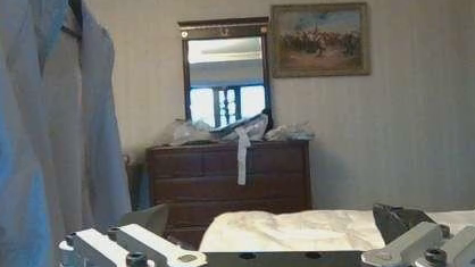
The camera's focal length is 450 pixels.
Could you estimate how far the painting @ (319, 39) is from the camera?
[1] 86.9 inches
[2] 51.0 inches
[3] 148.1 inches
3

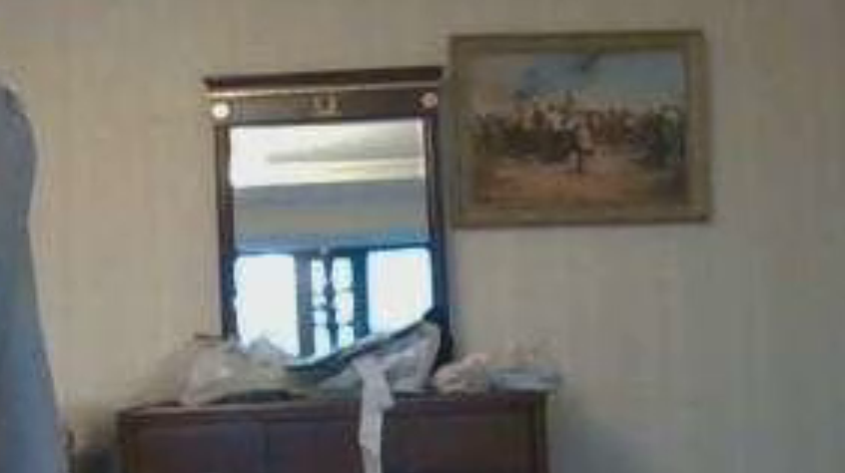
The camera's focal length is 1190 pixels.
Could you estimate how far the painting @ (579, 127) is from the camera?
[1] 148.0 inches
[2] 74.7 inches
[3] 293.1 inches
1

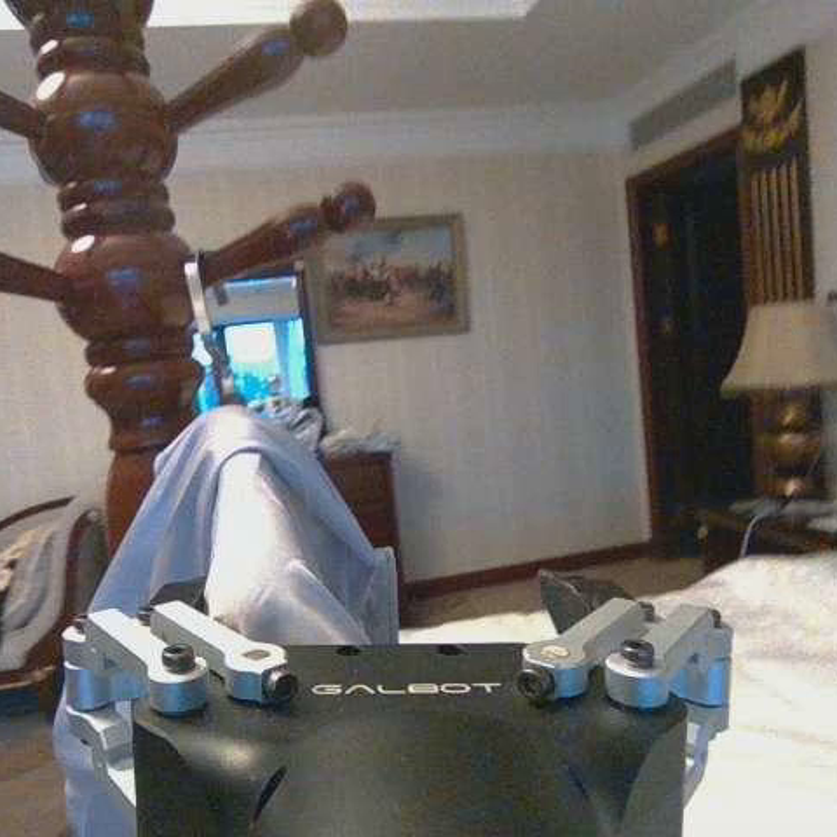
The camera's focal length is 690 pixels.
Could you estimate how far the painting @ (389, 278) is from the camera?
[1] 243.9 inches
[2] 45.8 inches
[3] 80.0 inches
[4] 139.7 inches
4

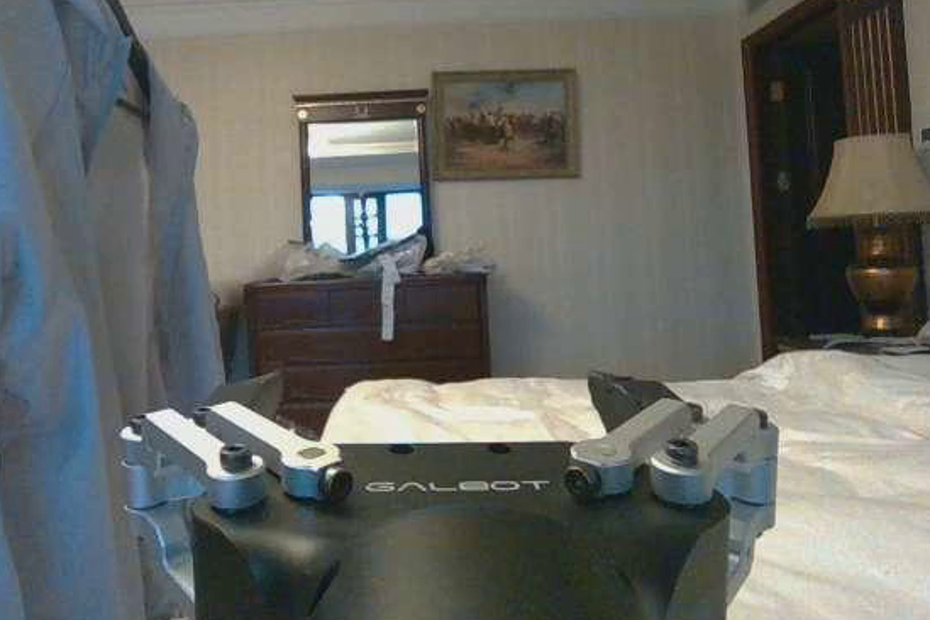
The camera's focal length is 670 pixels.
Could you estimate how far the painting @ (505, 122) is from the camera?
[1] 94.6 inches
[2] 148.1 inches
2

